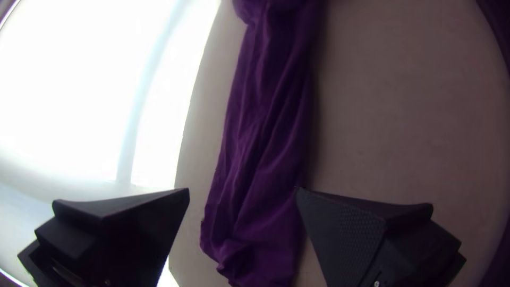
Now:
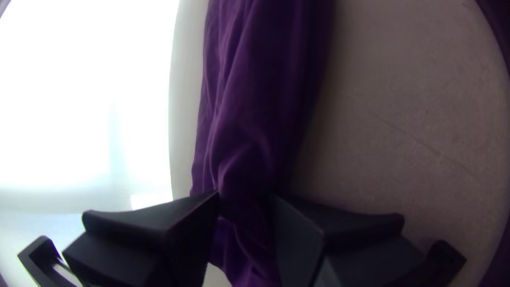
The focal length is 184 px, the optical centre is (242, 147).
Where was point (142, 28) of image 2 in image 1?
[177, 72]
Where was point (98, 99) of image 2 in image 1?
[132, 127]
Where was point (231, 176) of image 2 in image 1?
[247, 216]
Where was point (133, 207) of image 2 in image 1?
hidden
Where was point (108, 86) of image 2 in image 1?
[143, 118]
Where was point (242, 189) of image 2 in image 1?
[251, 222]
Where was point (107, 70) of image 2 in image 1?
[143, 103]
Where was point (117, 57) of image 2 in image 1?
[154, 93]
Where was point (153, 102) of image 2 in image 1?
[178, 141]
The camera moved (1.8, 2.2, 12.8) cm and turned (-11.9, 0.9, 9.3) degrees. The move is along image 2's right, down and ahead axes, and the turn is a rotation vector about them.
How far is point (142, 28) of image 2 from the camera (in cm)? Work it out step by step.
Same point in image 1: (177, 72)
Lens distortion: too large to triangulate
Depth ≈ 46.5 cm
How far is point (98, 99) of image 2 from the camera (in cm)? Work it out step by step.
Same point in image 1: (132, 127)
Lens distortion: too large to triangulate
Depth ≈ 41.3 cm
